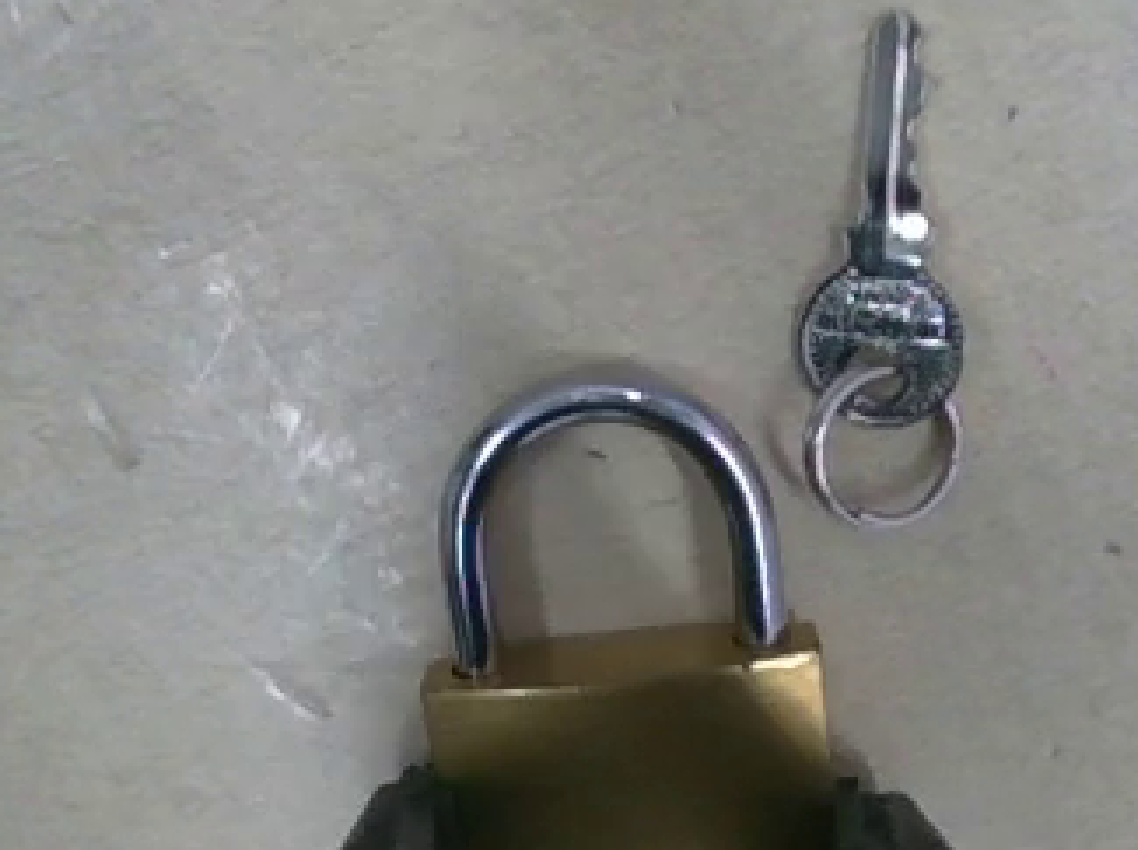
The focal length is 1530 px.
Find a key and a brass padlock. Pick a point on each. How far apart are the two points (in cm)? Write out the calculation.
Key: at (880, 320), depth: about 13.4 cm
Brass padlock: at (632, 760), depth: about 14.0 cm
Gap in the image plane: about 4.5 cm
Depth gap = 14.0 - 13.4 = 0.6 cm
Straight-line distance = sqrt(gap in the image plane^2 + depth gap^2) = sqrt(4.5^2 + 0.6^2) = 4.5 cm
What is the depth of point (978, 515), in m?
0.142
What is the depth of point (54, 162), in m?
0.131
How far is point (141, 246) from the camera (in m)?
0.133
